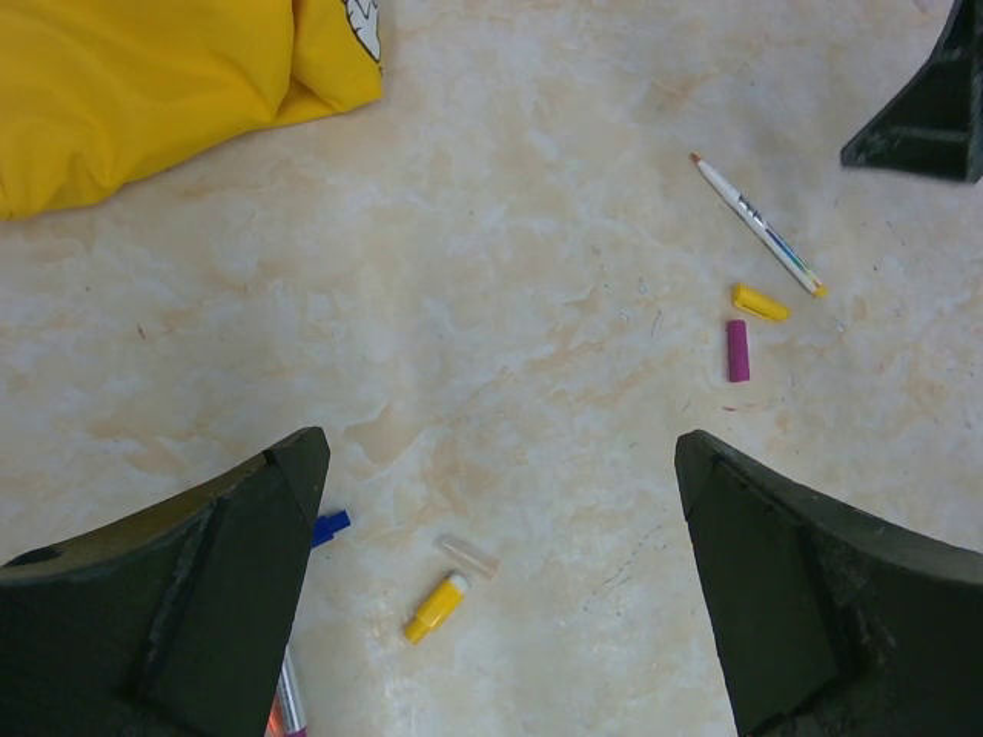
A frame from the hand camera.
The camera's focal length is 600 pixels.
If a wiper moved rightward across the whole photo, which would it pass later, the blue pen cap at x=329, y=522 or the white pen at x=739, y=203? -> the white pen
To move the blue pen cap at x=329, y=522 toward the frame edge it is already nearest, should the wrist yaw right or left? -> right
Sliding the yellow pen cap at x=748, y=300 straight sideways out of the frame, which way is the longer trip, right or left? -> left
Moving sideways at a steady speed, the white pen at x=739, y=203 would exit the picture quickest by heading which way, right or left? -> right
